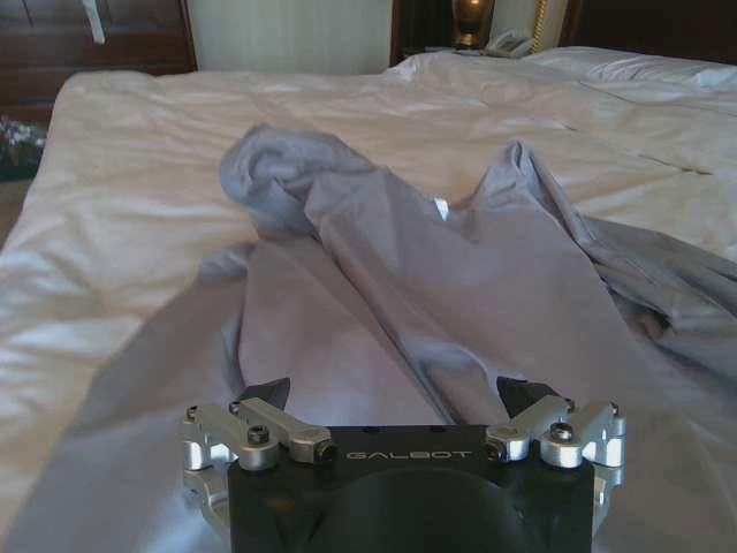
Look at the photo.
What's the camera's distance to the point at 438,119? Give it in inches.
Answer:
Around 42.6 inches.
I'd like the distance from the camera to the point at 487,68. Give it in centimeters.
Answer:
About 143.0 centimeters.
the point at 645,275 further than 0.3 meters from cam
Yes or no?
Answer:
Yes.
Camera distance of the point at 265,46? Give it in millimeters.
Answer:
It's 3267 millimeters away.
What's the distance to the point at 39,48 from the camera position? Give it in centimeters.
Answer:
Maybe 234.4 centimeters.
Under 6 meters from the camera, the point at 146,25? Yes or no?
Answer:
Yes.
